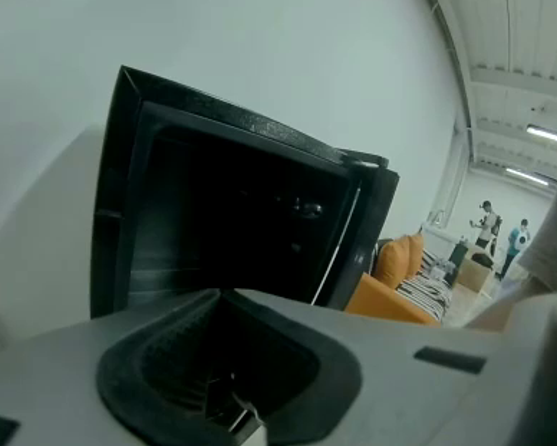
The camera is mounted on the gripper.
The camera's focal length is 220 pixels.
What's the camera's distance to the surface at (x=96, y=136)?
Looks like 0.375 m.
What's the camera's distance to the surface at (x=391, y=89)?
Looks like 1.121 m.
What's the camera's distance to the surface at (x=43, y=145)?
Looks like 0.293 m.
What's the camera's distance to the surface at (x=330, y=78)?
Looks like 0.772 m.
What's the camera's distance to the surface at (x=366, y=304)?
Looks like 1.231 m.
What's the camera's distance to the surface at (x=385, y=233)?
Looks like 1.700 m.
